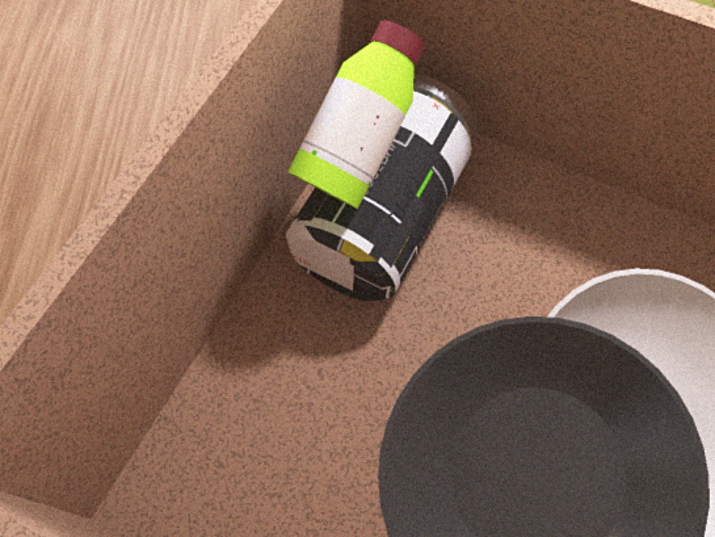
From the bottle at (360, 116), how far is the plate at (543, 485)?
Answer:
0.221 meters.
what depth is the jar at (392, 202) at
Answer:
0.452 meters.
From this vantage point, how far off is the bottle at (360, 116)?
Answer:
0.404 meters.
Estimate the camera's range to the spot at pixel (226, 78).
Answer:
0.390 meters.
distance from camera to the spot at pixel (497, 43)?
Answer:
0.472 meters.
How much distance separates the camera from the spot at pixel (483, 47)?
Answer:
0.482 meters.
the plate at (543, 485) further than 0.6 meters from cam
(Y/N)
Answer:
N.
